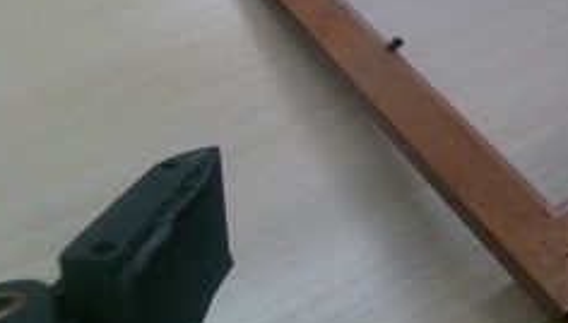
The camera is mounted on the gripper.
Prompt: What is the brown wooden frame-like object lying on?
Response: A pale wood-grain surface

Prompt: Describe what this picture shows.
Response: A black gripper finger is at the lower left above a pale wood-grain surface, with part of a brown wooden frame-like object at the upper right.

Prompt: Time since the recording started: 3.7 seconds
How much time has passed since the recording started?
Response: 3.7 seconds

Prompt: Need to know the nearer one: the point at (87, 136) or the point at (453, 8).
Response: The point at (87, 136).

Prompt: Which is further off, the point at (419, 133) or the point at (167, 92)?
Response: The point at (167, 92).

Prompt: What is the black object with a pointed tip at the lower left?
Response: A gripper finger

